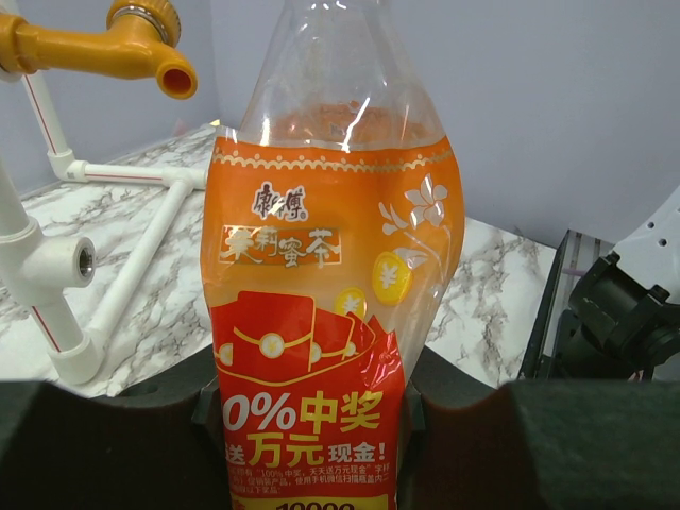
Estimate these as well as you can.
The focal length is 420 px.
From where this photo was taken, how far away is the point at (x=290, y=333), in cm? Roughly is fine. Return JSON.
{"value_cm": 7}
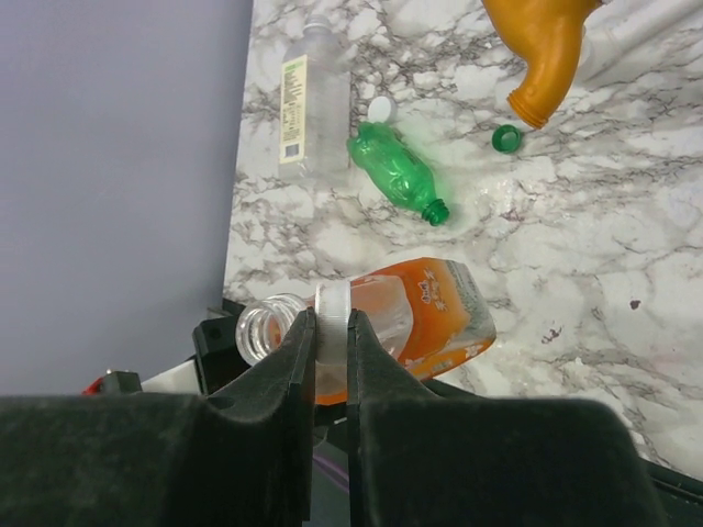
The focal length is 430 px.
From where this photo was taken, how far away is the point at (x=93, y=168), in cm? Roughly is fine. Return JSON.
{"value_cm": 65}
